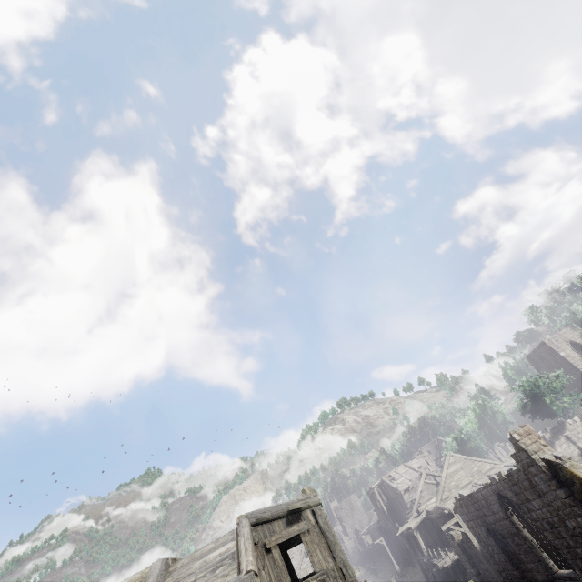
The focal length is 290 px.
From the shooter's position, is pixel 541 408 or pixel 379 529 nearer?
pixel 541 408

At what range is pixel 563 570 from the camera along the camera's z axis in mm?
15438

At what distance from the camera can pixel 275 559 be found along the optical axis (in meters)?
8.35

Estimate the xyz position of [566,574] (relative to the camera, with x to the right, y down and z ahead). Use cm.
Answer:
(1417, 1454, 1494)

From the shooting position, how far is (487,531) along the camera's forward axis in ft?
62.2

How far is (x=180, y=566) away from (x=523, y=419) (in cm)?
5295

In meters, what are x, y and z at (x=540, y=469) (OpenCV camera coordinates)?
(12.00, 8.59, 13.98)

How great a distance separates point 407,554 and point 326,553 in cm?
4883

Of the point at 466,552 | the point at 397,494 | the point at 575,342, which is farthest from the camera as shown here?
the point at 397,494

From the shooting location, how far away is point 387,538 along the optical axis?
2016 inches

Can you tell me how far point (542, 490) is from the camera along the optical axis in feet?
46.7

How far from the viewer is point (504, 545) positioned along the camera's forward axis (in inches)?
723

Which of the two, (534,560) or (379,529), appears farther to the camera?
(379,529)

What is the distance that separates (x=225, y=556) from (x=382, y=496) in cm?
5552

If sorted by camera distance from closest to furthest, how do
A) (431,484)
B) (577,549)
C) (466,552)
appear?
(577,549)
(466,552)
(431,484)

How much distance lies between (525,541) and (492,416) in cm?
2786

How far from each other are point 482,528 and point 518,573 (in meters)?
2.40

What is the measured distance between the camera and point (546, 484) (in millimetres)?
13945

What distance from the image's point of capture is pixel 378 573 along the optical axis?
49000mm

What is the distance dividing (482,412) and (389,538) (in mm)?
27642

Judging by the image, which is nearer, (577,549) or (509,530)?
(577,549)

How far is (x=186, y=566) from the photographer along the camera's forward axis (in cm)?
789

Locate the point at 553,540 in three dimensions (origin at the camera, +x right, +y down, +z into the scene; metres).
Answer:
(13.45, 12.79, 14.91)
